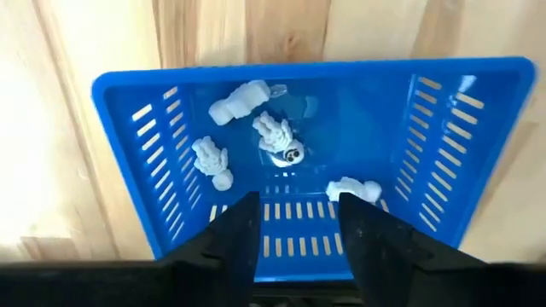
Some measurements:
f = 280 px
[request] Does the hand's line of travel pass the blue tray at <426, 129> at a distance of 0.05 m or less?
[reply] No.
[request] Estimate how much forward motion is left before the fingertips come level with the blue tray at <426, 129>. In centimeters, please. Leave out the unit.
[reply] 4.3
